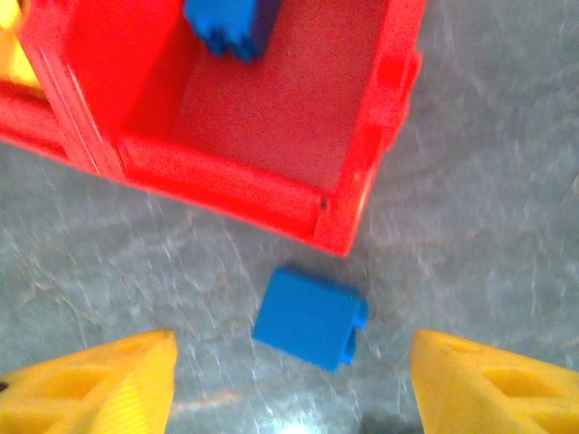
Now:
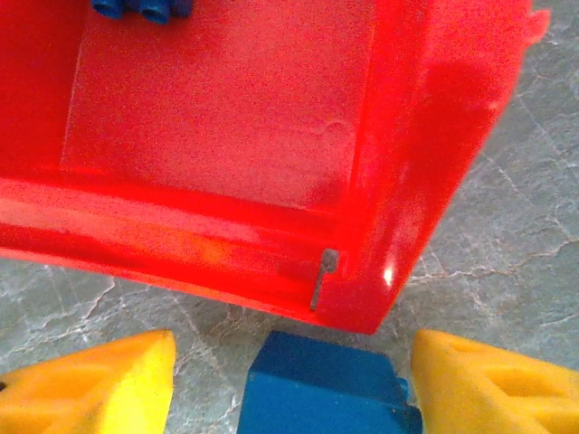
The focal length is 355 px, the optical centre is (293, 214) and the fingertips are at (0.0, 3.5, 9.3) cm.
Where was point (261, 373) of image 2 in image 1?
[279, 274]
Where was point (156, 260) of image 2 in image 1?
[225, 198]
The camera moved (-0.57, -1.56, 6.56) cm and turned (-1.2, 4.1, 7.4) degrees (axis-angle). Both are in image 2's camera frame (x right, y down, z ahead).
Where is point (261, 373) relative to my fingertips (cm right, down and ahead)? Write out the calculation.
In image 1: (279, 274)
Lens distortion: small
With the camera's turn undone = (279, 274) rotated by (1.2, -4.1, -7.4) degrees = (261, 270)
Shift in y = 270 − 373 = -103 px
Pixels from centre = 270 − 214 = 56 px
Depth = (focal length × move down − pixels from centre × move ahead) ÷ shift = (355 × (-1.56) − 56 × 6.56) ÷ (-103) = (-553.8 − 367.36) ÷ (-103) = -921.16 ÷ (-103) = 8.9 cm
Right of the camera = (x − centre x) × depth ÷ focal length = (261 − 293) × 8.9 ÷ 355 = -0.8 cm
Down from the camera = (y − centre y) × depth ÷ focal length = (373 − 214) × 8.9 ÷ 355 = 4.0 cm
From the fingertips = (right, down, depth) − fingertips = (-0.8, 4.0, 8.9) − (0.0, 3.5, 9.3) = (-0.8, 0.5, -0.4) cm
Would closing now pinch that exact spot? yes
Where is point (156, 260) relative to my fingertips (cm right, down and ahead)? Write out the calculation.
In image 1: (225, 198)
Lens distortion: small
With the camera's turn undone = (225, 198) rotated by (1.2, -4.1, -7.4) degrees = (196, 201)
Shift in y = 201 − 260 = -59 px
Pixels from centre = 201 − 214 = -13 px
Depth = (focal length × move down − pixels from centre × move ahead) ÷ shift = (355 × (-1.56) − (-13) × 6.56) ÷ (-59) = (-553.8 − (-85.28)) ÷ (-59) = -468.52 ÷ (-59) = 7.9 cm
Right of the camera = (x − centre x) × depth ÷ focal length = (156 − 293) × 7.9 ÷ 355 = -3.0 cm
Down from the camera = (y − centre y) × depth ÷ focal length = (260 − 214) × 7.9 ÷ 355 = 1.0 cm
From the fingertips = (right, down, depth) − fingertips = (-3.0, 1.0, 7.9) − (0.0, 3.5, 9.3) = (-3.0, -2.5, -1.4) cm
Would closing now pinch that exact spot? no
